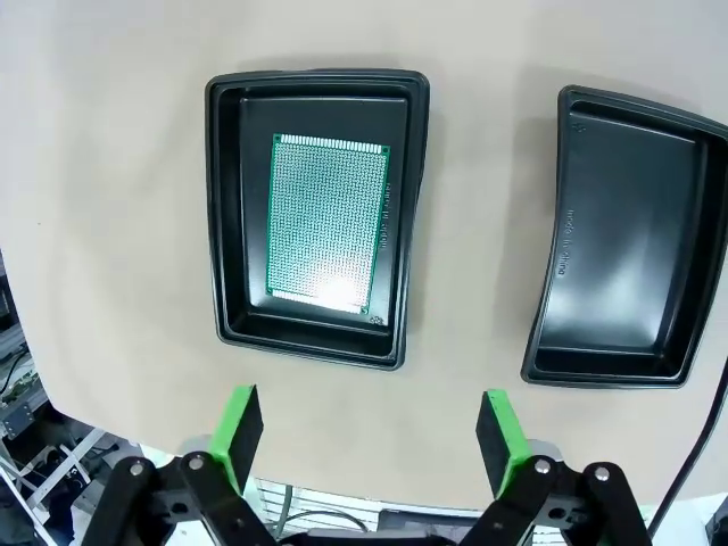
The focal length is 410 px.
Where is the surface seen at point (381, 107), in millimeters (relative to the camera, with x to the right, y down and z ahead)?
(12, -111, 238)

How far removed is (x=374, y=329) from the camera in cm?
29.5

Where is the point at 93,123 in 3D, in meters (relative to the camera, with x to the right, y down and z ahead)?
(-0.235, -0.141, 0.281)

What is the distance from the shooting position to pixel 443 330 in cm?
28.8

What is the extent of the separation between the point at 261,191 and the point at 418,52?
0.464 feet

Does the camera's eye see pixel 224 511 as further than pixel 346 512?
No

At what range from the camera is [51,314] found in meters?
0.379

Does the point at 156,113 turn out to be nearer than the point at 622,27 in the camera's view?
No

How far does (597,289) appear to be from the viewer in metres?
0.252

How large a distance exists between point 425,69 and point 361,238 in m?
0.119

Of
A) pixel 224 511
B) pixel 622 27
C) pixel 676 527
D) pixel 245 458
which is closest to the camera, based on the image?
pixel 224 511

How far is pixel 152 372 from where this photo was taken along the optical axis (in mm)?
367

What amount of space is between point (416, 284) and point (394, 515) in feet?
1.479

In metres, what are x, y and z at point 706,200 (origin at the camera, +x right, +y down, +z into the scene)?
(0.238, -0.058, 0.204)

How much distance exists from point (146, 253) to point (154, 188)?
5.9 centimetres

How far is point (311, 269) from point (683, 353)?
0.286 m

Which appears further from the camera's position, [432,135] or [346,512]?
[346,512]

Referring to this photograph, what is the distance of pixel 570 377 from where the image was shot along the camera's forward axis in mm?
249

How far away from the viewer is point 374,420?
13.01 inches

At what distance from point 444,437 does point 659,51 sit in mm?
340

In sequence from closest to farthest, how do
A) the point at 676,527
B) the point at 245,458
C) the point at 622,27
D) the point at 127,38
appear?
1. the point at 245,458
2. the point at 622,27
3. the point at 127,38
4. the point at 676,527

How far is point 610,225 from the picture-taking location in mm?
235

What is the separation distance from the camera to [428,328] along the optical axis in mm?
289
